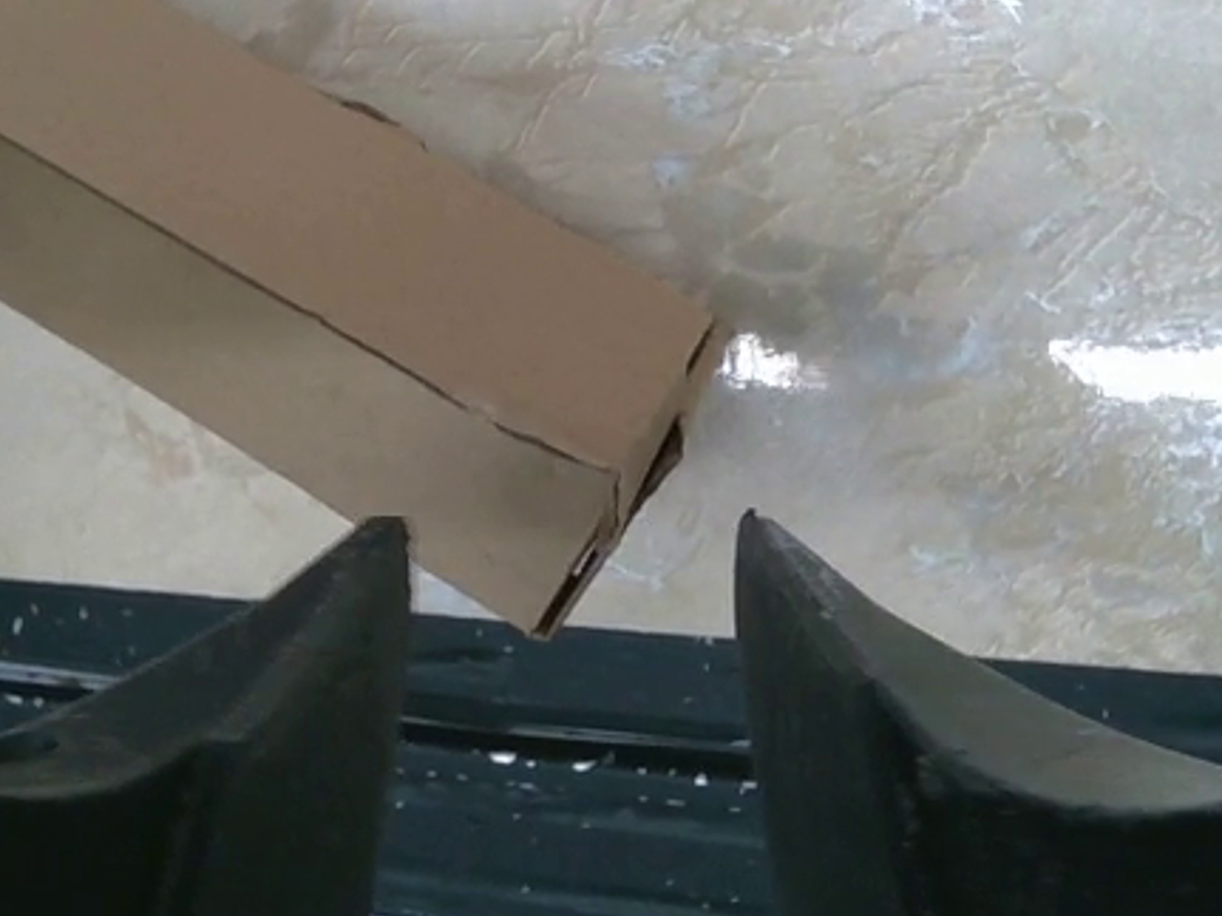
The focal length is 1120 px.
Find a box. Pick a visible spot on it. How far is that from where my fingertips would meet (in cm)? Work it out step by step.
Where the fingertips would meet: at (570, 543), depth ≈ 14.9 cm
Box: at (327, 293), depth ≈ 18.5 cm
Forward = object depth - fingertip depth = 18.5 - 14.9 = 3.6 cm
Right of the fingertips ≈ -4.1 cm
Down from the fingertips ≈ -3.7 cm
Straight-line distance = sqrt(forward^2 + right^2 + down^2) = sqrt(3.6^2 + (-4.1)^2 + (-3.7)^2) = 6.6 cm
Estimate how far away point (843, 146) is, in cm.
25.7
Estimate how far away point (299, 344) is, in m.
0.19
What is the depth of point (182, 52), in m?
0.21
